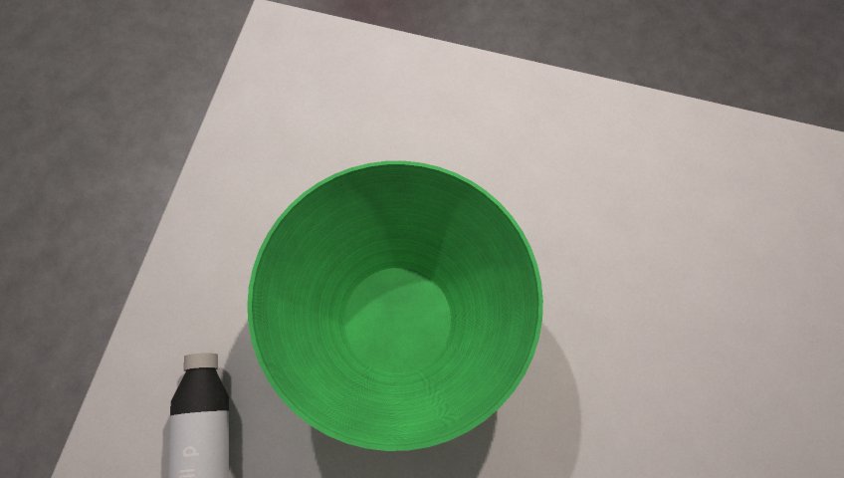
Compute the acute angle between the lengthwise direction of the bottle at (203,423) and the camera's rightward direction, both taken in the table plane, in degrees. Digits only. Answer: 84
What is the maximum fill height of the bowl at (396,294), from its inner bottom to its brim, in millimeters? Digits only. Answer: 110
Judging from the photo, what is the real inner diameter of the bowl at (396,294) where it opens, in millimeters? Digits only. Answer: 237
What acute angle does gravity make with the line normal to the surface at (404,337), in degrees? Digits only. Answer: 0
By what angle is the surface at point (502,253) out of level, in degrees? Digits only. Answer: 62
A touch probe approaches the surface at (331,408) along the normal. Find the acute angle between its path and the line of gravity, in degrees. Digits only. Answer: 62
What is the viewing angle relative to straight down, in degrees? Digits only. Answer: 19
